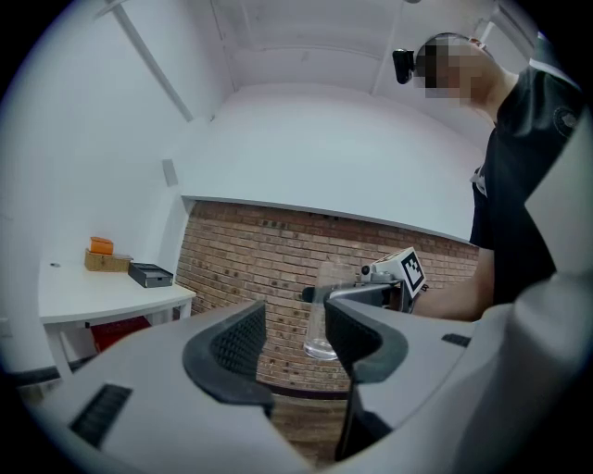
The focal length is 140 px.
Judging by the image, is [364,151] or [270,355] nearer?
[270,355]

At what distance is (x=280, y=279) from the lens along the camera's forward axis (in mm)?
914

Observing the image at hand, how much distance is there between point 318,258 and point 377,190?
62.2cm

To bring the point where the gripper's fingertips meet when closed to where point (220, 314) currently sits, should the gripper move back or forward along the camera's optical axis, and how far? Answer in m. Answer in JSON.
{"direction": "back", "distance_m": 0.044}

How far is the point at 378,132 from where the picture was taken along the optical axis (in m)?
0.94

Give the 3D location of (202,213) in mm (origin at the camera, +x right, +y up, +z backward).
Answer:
(-787, 196, -1039)

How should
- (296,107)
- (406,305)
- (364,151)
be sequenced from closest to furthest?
(406,305) < (364,151) < (296,107)

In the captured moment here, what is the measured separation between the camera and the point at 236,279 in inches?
36.45

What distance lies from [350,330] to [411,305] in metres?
0.18

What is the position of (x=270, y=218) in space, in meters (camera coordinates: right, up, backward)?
(-0.190, 0.136, -1.002)

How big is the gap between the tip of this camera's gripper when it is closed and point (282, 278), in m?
0.84

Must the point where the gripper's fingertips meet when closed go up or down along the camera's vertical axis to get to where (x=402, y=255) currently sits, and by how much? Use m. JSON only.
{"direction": "up", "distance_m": 0.025}

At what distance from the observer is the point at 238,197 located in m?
0.88

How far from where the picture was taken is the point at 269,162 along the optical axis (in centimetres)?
91.4

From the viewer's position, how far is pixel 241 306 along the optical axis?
0.260 ft

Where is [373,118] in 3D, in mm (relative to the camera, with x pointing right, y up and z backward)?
(726, 1105, -977)

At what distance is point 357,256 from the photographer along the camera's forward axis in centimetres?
92.1

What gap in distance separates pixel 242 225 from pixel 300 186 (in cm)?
51.0

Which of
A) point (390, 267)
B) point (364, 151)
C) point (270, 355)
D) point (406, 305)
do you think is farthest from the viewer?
point (364, 151)

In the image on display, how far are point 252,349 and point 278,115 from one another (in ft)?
4.92

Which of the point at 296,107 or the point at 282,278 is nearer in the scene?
the point at 282,278

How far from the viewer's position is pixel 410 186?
33.26 inches

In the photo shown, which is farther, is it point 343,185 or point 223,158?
point 223,158

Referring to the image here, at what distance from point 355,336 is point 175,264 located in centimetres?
138.5

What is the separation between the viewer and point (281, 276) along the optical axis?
917 mm

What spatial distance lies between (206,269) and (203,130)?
1262 millimetres

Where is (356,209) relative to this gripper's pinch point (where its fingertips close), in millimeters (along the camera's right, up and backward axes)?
(369, 223, -721)
